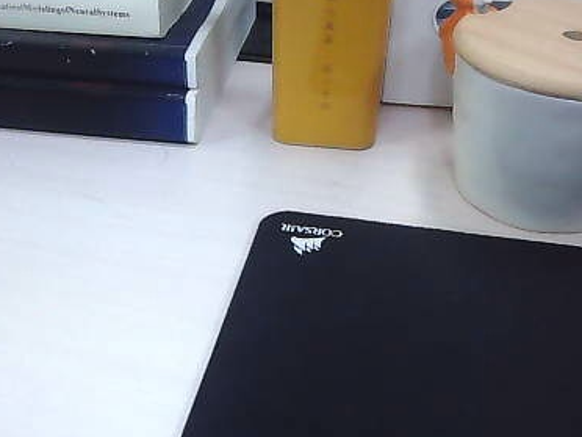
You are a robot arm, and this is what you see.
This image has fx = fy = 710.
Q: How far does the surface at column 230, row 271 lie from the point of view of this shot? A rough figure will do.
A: 318 mm
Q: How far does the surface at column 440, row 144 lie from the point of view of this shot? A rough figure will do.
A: 418 mm
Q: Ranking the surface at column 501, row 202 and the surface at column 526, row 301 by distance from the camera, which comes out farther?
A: the surface at column 501, row 202
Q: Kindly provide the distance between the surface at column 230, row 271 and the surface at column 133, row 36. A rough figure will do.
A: 166 mm
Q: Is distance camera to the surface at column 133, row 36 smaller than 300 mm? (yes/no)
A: no
